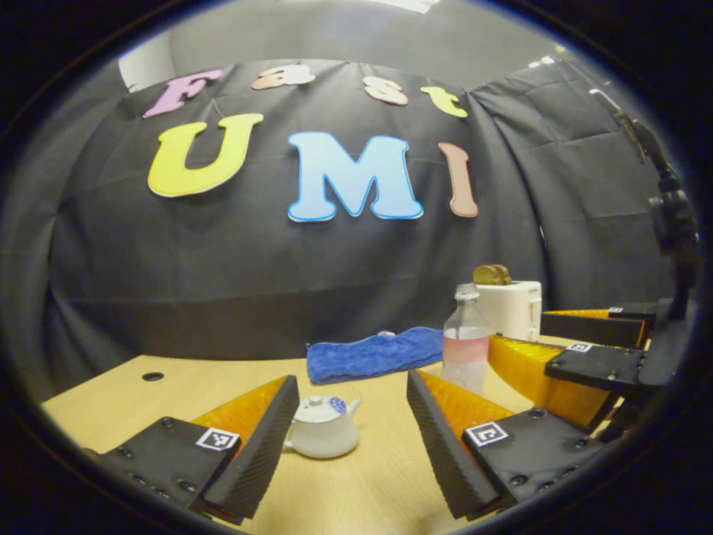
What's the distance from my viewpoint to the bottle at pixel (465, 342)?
25.7cm.

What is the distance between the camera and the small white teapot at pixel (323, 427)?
18.7cm.

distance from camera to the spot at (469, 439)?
5.5cm.

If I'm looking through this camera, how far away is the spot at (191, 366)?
43.5cm.

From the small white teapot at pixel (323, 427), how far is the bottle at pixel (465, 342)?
19.8cm.

